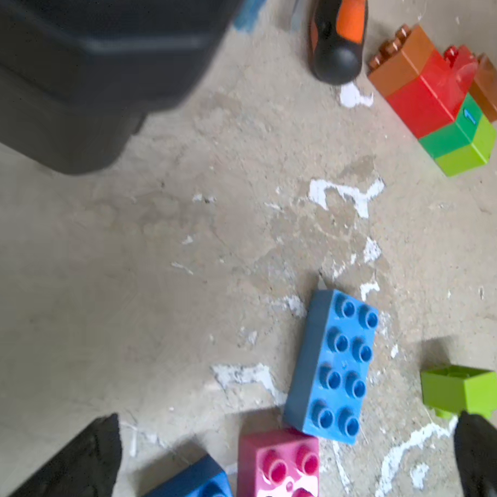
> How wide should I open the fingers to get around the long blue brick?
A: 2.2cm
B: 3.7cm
B
